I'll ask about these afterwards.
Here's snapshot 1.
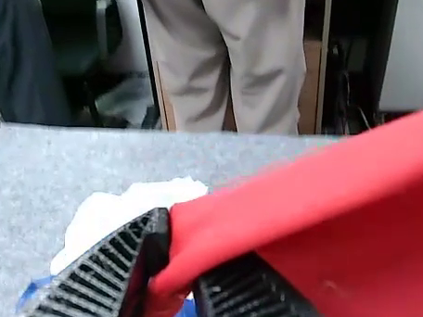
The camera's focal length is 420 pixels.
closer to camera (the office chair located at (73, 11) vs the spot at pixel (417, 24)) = spot at pixel (417, 24)
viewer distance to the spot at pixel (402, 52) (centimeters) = 142.8
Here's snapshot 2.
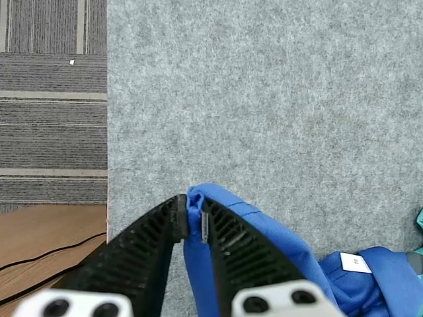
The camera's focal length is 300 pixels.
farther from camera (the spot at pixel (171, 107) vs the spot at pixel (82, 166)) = spot at pixel (82, 166)
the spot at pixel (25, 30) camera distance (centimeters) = 102.0
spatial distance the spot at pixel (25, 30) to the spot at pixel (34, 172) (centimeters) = 48.2
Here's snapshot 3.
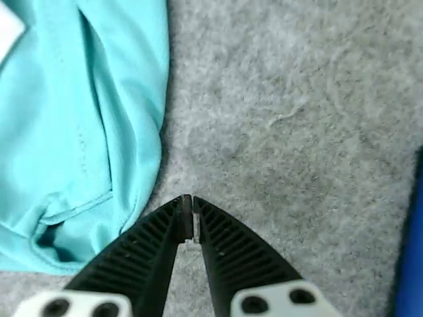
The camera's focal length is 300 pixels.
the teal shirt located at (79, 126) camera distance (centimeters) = 12.1
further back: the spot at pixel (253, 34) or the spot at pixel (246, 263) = spot at pixel (253, 34)
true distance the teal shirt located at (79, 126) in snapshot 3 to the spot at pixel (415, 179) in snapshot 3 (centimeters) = 15.1
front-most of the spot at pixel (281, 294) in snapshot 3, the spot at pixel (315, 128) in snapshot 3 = spot at pixel (281, 294) in snapshot 3
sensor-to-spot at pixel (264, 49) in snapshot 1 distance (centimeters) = 88.8
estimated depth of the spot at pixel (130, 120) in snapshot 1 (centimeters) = 206.0
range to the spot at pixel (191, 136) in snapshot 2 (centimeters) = 25.6
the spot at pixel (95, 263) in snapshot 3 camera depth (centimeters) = 8.9
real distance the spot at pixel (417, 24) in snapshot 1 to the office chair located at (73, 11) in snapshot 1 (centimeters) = 153.3
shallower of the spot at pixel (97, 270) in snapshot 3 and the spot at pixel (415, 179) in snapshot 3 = spot at pixel (97, 270) in snapshot 3
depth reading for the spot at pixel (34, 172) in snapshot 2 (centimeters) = 99.8
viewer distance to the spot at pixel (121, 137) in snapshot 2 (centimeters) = 25.7
